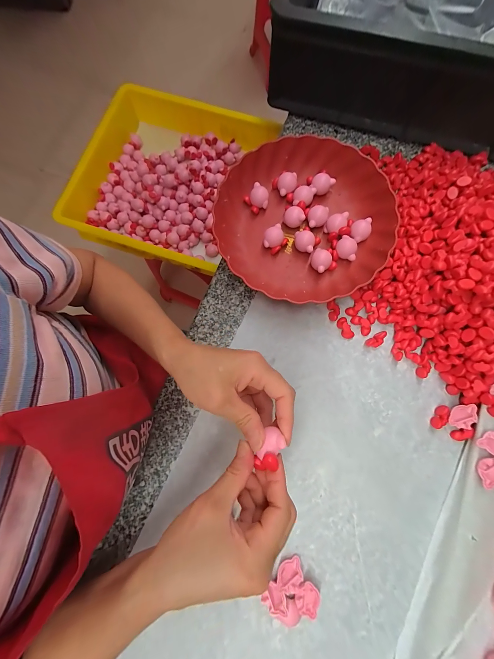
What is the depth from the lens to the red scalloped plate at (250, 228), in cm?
37.1
